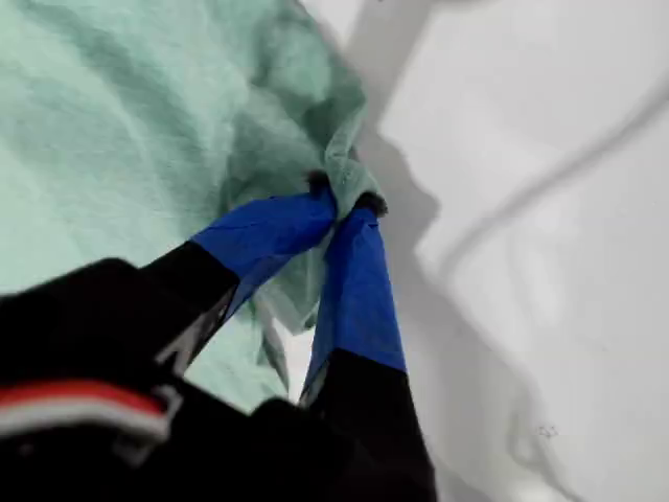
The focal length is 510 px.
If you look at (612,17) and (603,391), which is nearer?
(612,17)

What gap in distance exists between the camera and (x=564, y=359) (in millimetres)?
175

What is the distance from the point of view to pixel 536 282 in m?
0.17

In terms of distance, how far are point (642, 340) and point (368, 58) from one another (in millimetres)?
121

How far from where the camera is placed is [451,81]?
150 millimetres

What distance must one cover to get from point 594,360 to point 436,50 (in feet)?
0.37

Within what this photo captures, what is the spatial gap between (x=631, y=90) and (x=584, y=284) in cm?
5.8

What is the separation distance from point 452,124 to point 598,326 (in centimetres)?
7.9

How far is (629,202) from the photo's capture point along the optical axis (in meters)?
0.14

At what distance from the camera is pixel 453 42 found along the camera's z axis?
0.14 meters

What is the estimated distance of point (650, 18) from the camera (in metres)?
0.12

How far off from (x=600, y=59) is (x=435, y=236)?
69mm

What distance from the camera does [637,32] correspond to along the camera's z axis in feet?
0.42

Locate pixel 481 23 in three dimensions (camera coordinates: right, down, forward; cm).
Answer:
(4.1, -6.2, 14.0)

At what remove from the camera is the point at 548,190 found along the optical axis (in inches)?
6.00

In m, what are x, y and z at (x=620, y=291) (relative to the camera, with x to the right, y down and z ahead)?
(0.087, 0.012, 0.156)

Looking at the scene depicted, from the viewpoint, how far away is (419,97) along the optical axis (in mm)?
156

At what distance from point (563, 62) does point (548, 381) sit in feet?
0.35

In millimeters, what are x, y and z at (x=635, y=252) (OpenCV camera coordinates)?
(88, 0, 150)
